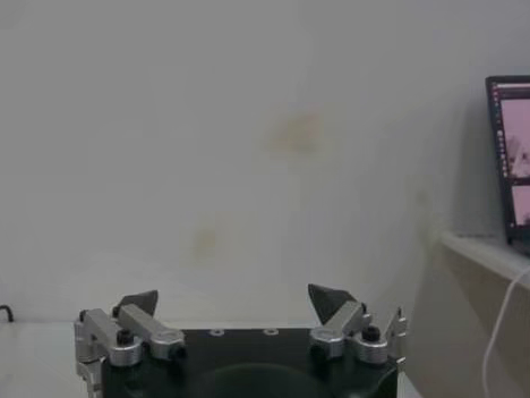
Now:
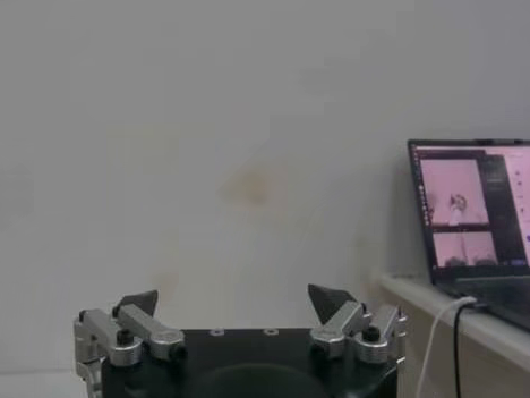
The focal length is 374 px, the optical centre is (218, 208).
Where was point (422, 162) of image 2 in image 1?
[504, 103]
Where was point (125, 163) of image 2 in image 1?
[163, 111]
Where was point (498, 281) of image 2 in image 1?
out of view
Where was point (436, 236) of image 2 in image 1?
[516, 189]
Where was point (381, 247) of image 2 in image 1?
[445, 203]
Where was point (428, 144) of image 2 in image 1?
[513, 81]
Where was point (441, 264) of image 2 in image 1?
[520, 222]
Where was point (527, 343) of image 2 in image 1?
out of view
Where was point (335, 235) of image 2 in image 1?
[393, 188]
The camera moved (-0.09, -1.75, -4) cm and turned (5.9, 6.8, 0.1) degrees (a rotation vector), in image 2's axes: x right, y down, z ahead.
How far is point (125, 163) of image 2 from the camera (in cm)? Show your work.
In image 1: (163, 111)
Lens distortion: small
Corrected for the turn = (163, 111) rotated by (-5.9, -6.8, -0.1) degrees = (118, 149)
Disparity in y = 149 − 163 = -14 px
Pixels from centre = 149 − 208 = -59 px
Depth = (focal length × move down − pixels from centre × move ahead) / disparity = (374 × (-1.75) − (-59) × (-4)) / (-14) = (-654.5 − 236) / (-14) = -890.5 / (-14) = 63.6 cm
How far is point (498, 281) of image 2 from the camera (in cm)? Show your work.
In image 1: out of view, so can't triangulate
Depth ≈ 59.3 cm
